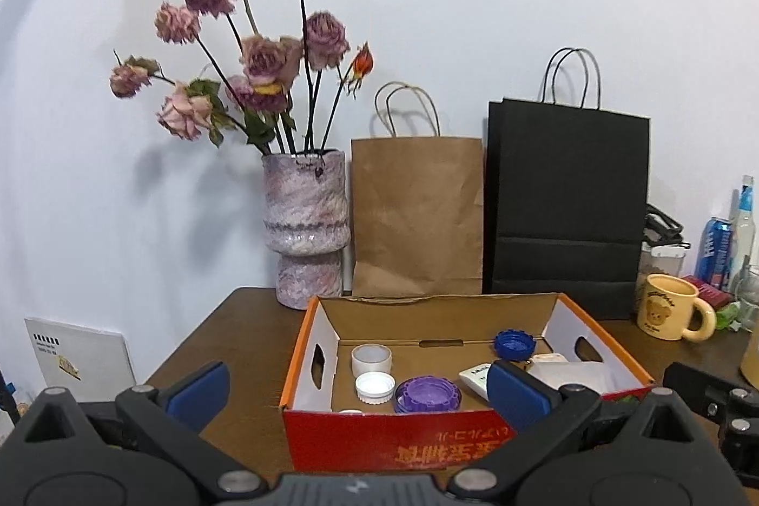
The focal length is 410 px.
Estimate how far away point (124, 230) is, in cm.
74.0
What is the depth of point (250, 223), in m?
0.702
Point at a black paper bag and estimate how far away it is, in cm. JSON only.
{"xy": [569, 207], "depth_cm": 52.1}
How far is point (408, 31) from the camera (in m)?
0.567
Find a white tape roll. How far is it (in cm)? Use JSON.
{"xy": [370, 359], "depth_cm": 45.3}
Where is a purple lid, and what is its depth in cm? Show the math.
Location: (427, 393)
Endpoints: (395, 395), (461, 393)
Apparent span = √((461 - 395)² + (395 - 393)²) = 66 px
True span ≈ 6.4 cm
Depth = focal length · true span / apparent span = 410 · 6.4 / 66 = 39.8 cm
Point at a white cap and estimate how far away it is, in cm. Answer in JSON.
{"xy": [374, 386], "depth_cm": 40.0}
